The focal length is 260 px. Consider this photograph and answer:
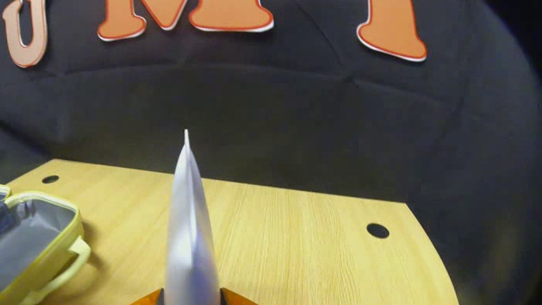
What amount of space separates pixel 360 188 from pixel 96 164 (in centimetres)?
70.2

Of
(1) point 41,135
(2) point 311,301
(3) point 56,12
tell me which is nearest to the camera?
(2) point 311,301

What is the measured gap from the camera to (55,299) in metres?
0.181

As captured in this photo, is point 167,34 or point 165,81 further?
point 165,81

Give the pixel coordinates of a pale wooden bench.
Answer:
(308, 261)

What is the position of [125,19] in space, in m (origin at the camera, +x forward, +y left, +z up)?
(0.373, 0.253, 0.318)

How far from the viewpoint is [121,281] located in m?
0.255

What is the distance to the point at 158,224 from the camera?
15.42 inches

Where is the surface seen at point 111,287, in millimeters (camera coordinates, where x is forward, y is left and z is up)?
(239, 204, -210)

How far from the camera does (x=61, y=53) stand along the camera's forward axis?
0.398 meters

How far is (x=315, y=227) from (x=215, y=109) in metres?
0.321

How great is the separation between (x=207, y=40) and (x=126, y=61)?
0.182m

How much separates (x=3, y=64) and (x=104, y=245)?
0.728m

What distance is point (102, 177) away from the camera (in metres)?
0.521

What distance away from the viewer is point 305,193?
1.837 ft

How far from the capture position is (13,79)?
412 millimetres

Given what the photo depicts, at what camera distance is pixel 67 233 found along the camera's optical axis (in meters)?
0.252

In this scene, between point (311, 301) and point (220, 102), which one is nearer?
point (311, 301)
